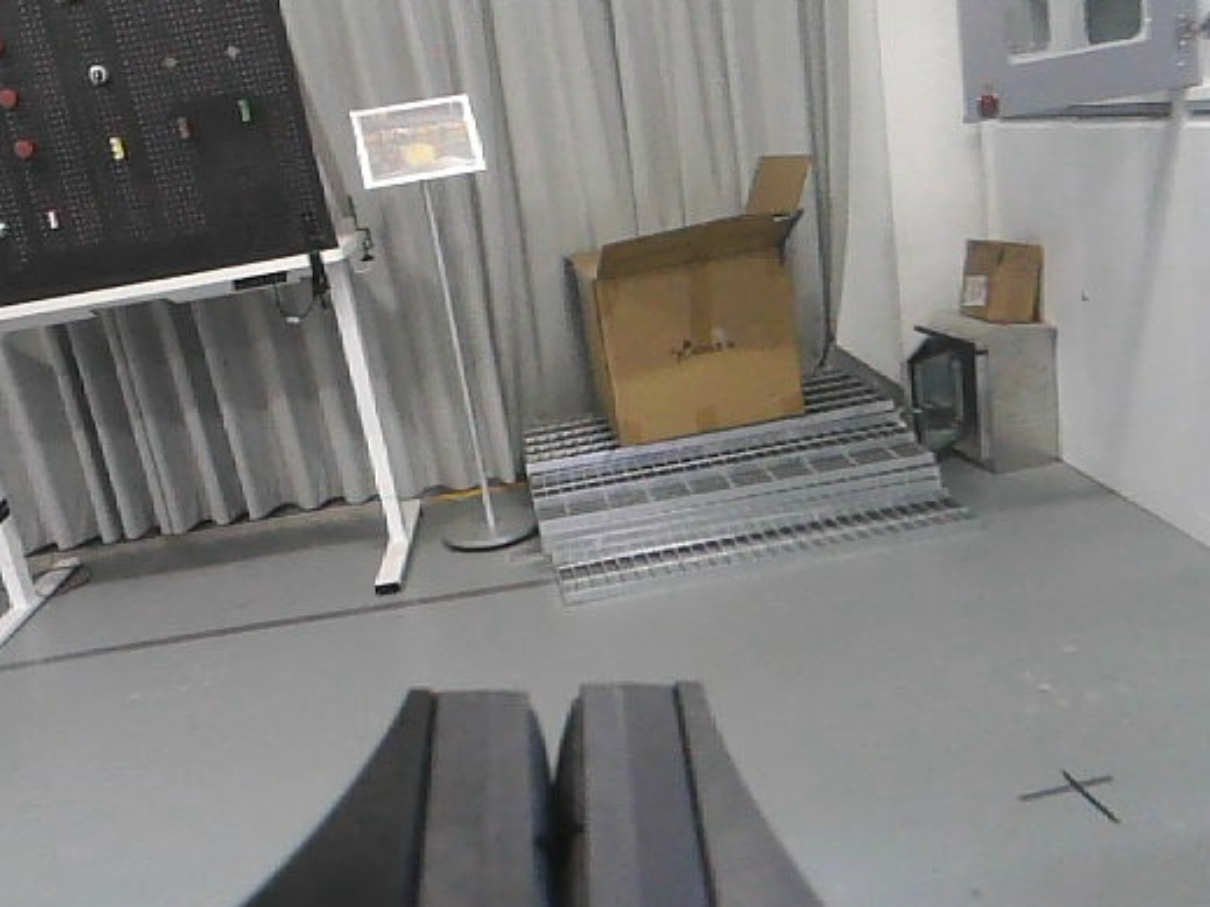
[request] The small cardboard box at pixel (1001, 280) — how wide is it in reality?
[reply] roughly 19.2 cm
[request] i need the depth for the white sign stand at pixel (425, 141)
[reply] Roughly 276.6 cm from the viewpoint.
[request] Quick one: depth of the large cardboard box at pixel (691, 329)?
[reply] The camera is 284.4 cm from the large cardboard box at pixel (691, 329).
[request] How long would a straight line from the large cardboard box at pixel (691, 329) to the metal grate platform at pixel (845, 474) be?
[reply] About 51.3 cm, straight-line.
